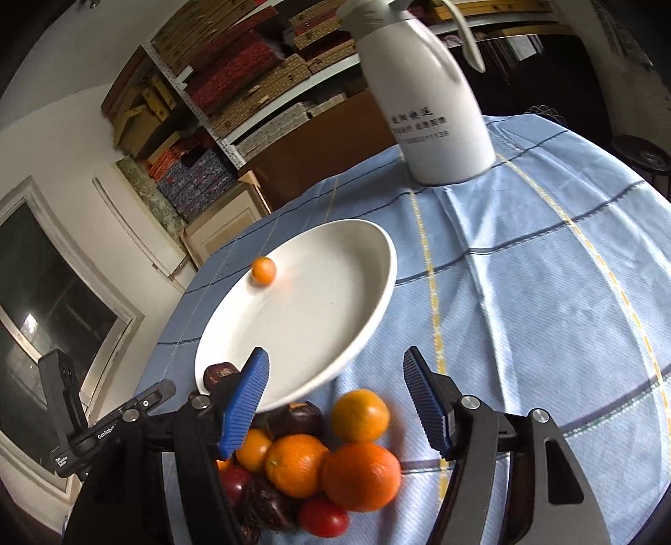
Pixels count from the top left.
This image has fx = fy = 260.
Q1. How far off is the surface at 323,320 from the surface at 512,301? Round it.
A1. around 17 centimetres

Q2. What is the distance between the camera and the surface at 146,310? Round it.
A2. around 113 centimetres

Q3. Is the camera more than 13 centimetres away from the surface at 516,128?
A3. yes

